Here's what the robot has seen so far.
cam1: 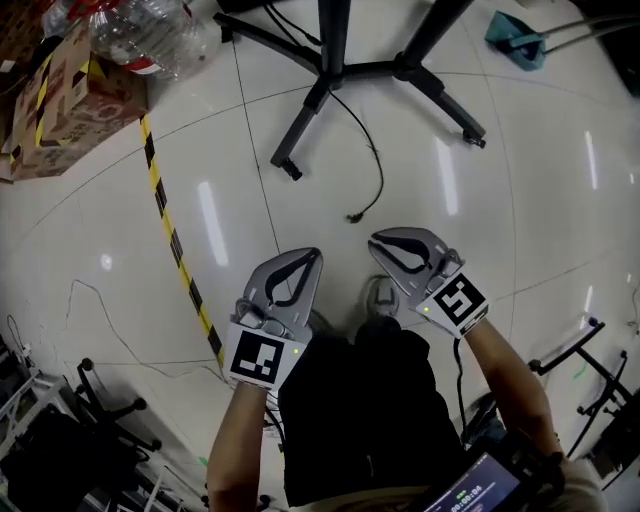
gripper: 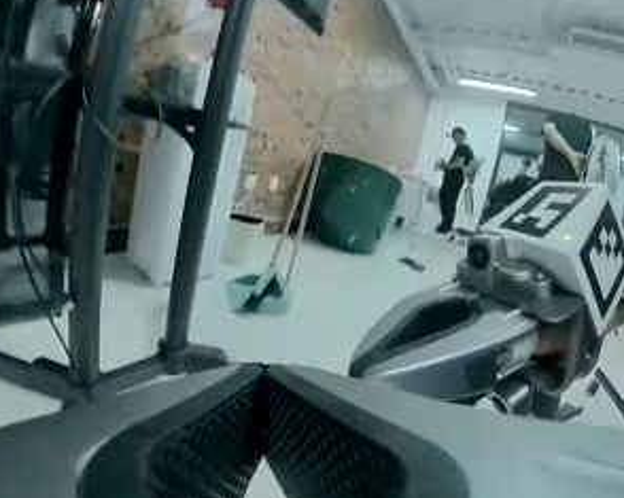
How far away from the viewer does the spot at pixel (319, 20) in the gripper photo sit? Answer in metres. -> 0.76 m
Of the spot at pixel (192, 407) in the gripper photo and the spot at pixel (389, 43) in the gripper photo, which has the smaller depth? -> The spot at pixel (192, 407) in the gripper photo
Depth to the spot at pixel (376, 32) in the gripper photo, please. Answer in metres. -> 2.83 m
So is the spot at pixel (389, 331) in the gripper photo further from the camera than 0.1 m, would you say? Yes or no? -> Yes
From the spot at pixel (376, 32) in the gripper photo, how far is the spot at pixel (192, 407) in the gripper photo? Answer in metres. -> 3.61 m
